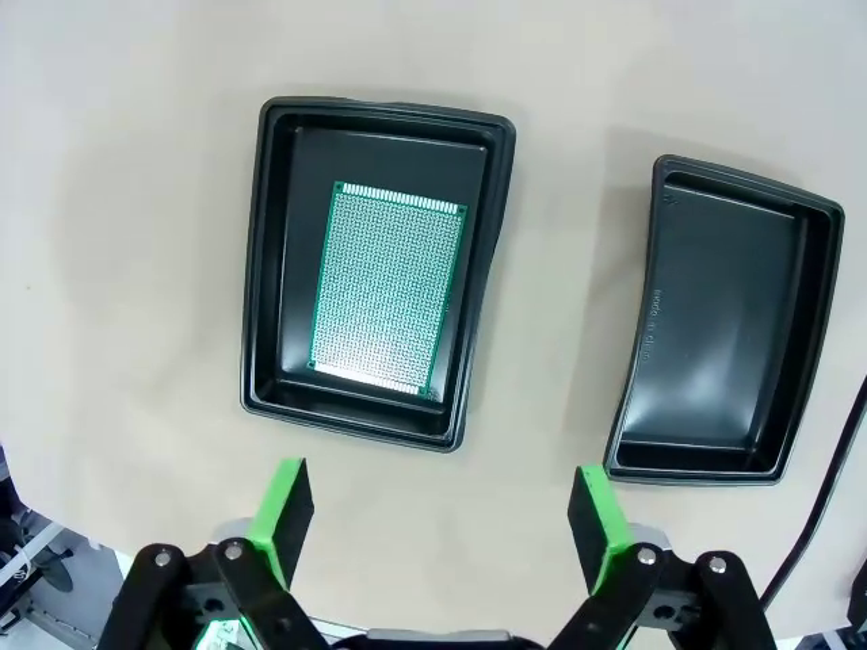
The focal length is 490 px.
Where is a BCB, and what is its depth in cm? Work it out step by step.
Location: (386, 290)
Endpoints: (363, 383), (401, 193)
Apparent size = √((401 − 363)² + (383 − 193)²) = 194 px
True size ≈ 12.0 cm
Depth = focal length × true size / apparent size = 490 × 12.0 / 194 = 30.3 cm
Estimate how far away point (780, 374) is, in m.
0.266
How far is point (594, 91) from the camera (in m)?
0.244
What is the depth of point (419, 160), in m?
0.265
